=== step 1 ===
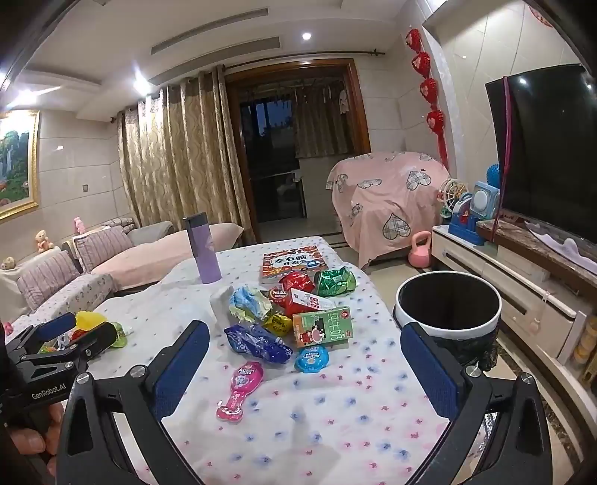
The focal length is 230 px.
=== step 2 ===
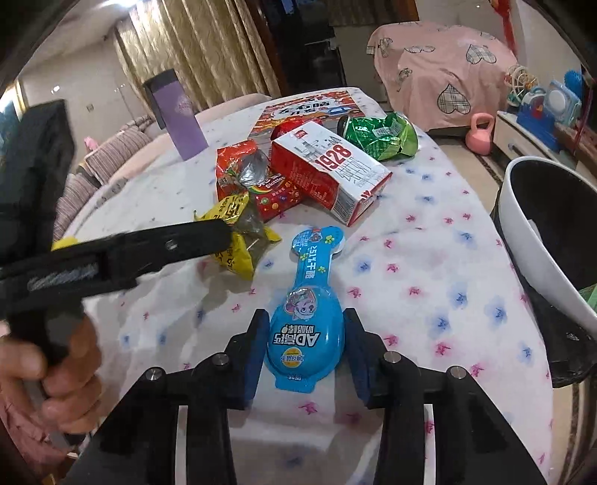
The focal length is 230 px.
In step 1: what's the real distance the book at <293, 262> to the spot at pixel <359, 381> approximately 38 cm
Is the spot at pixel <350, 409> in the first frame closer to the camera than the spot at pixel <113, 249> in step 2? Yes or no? no
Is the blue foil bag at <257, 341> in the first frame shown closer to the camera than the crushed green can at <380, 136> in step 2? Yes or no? no
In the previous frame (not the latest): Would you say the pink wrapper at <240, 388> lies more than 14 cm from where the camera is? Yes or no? yes
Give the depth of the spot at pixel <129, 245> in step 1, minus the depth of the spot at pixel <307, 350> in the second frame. 192 cm
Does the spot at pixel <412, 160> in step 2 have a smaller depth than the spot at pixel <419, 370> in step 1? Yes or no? no
